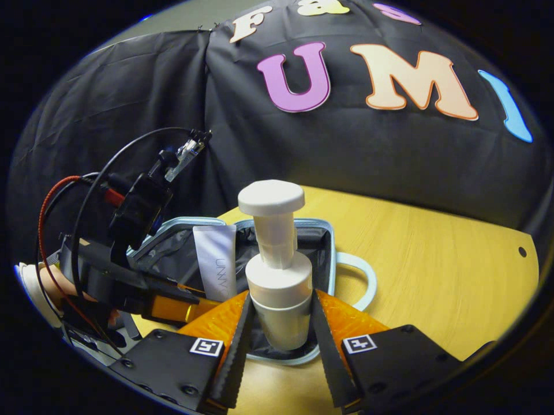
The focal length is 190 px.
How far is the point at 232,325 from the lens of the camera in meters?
0.086

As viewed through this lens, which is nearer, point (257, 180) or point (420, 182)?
point (420, 182)

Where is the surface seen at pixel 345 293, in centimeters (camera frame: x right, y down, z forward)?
(11.8, 16.8, 27.3)

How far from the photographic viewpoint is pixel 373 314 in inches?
8.58

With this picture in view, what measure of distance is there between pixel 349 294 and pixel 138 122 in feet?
3.258

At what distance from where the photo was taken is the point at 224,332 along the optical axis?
7.9cm

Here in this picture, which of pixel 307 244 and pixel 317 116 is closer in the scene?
pixel 307 244

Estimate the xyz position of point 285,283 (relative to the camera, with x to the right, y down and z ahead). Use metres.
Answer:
(0.005, 0.050, 0.100)

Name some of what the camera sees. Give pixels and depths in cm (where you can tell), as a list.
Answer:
- suitcase (316, 242): 37.4 cm
- tube (217, 262)
- wooden table (431, 276): 24.4 cm

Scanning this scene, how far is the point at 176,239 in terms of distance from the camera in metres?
0.389

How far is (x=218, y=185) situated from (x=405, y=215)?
0.869 metres

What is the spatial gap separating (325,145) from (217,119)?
572mm

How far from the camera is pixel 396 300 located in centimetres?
23.0

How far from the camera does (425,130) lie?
352 millimetres

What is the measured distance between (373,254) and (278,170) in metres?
0.536

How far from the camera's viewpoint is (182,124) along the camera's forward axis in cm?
71.1

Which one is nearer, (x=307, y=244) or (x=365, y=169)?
(x=307, y=244)

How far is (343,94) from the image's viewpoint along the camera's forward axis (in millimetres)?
448
